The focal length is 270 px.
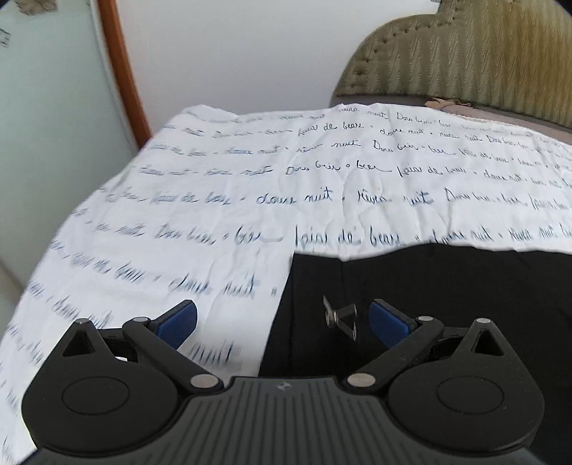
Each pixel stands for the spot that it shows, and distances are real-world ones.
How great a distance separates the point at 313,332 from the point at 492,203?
286 millimetres

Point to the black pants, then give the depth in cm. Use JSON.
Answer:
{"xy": [447, 304], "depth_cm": 19.1}

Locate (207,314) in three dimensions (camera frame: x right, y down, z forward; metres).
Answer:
(-0.063, 0.063, 0.209)

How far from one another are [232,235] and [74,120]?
740 millimetres

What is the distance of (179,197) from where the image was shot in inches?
13.14

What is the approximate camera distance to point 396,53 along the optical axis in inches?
26.17

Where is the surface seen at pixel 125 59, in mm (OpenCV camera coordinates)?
(-601, -673, 707)

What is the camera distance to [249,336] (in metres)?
0.194

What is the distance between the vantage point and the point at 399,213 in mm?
277

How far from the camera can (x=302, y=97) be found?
2.767ft

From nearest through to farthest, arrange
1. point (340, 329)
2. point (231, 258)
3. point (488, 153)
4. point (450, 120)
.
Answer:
point (340, 329) → point (231, 258) → point (488, 153) → point (450, 120)

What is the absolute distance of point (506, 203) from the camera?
0.268 meters

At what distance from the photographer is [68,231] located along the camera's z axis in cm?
28.0

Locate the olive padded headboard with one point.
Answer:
(482, 60)

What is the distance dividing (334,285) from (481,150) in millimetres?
399

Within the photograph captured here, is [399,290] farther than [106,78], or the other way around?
[106,78]

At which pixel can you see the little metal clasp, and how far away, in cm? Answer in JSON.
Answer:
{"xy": [339, 317], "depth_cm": 19.6}

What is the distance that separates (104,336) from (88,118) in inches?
35.17

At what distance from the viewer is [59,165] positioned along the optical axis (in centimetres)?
52.6
